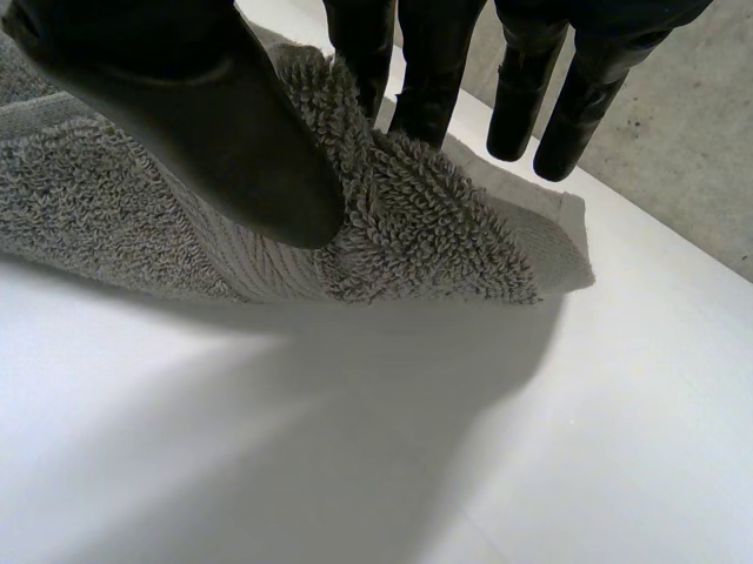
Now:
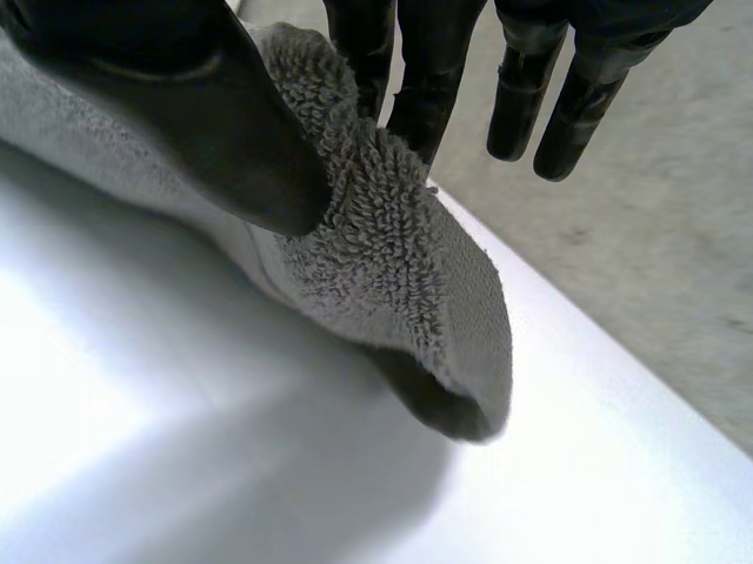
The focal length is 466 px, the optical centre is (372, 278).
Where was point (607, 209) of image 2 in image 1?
[669, 92]
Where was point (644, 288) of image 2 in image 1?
[717, 175]
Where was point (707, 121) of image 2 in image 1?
out of view
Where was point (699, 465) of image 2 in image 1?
out of view
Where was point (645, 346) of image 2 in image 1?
[721, 241]
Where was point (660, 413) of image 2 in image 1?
[744, 305]
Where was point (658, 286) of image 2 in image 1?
[734, 170]
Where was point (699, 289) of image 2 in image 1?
out of view
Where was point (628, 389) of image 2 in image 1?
[704, 282]
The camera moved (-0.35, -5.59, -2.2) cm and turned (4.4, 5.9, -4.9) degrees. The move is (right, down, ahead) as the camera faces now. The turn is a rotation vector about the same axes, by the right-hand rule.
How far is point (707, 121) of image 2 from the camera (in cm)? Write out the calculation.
Same point in image 1: out of view, so can't triangulate
Estimated depth ~ 52.5 cm
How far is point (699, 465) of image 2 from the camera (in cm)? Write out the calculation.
Same point in image 1: out of view, so can't triangulate
Estimated depth ~ 44.1 cm
